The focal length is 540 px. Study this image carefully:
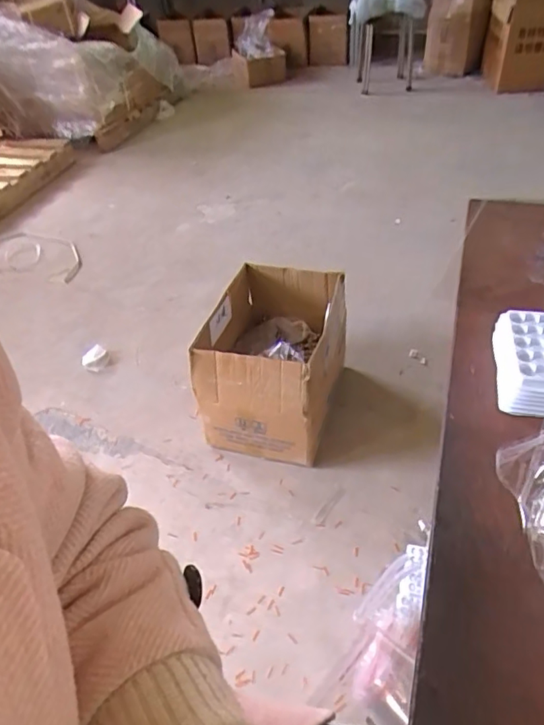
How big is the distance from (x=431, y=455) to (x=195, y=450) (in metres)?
0.584

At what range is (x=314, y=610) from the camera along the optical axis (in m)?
1.039

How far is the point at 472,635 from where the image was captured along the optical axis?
312mm

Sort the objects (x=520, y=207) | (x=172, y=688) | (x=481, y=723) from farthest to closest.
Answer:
(x=520, y=207) → (x=481, y=723) → (x=172, y=688)

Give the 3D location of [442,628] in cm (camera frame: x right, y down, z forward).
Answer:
(10.1, 15.8, 31.9)

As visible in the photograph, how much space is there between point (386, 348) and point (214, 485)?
2.144 feet

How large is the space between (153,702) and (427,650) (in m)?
0.159

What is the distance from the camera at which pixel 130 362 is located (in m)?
1.653

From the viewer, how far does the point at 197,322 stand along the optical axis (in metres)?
1.697

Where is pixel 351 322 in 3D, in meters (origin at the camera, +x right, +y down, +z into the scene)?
(0.247, -0.124, 1.664)

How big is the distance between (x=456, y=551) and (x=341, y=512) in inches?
33.26

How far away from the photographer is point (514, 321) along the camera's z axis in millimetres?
458

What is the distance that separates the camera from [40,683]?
0.682 ft

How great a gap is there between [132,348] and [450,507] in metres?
1.470

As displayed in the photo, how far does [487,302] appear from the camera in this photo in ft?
1.787

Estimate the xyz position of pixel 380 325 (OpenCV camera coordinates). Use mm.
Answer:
(328, -111, 1629)

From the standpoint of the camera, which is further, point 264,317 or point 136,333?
point 136,333

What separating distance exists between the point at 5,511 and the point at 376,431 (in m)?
1.238

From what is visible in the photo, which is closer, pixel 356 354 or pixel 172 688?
pixel 172 688

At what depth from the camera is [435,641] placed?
31.3cm

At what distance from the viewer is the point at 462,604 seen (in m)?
0.328

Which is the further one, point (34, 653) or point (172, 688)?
point (172, 688)

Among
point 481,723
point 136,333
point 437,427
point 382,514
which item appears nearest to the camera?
point 481,723
